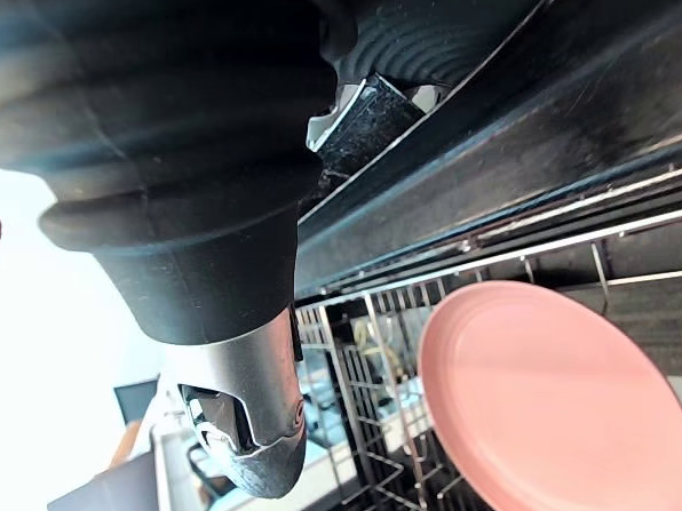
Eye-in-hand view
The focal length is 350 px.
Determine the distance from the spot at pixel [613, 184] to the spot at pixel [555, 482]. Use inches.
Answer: roughly 10.5 inches
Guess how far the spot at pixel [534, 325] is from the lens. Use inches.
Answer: roughly 10.5 inches
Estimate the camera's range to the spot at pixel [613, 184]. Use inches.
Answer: roughly 6.0 inches
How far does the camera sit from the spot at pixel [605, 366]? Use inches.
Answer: roughly 8.9 inches
